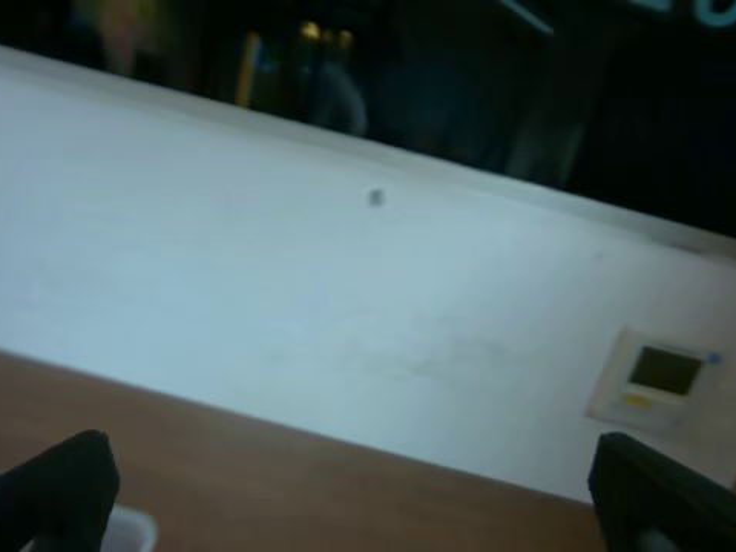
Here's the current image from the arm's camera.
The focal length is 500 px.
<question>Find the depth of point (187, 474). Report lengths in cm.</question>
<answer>55.1 centimeters</answer>
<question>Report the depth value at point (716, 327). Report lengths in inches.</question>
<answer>25.0 inches</answer>
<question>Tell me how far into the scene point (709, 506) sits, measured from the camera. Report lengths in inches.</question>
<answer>2.6 inches</answer>
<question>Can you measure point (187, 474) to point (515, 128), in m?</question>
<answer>0.552 meters</answer>
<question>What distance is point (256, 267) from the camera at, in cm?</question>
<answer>63.5 centimeters</answer>
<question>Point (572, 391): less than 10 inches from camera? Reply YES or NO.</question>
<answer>NO</answer>
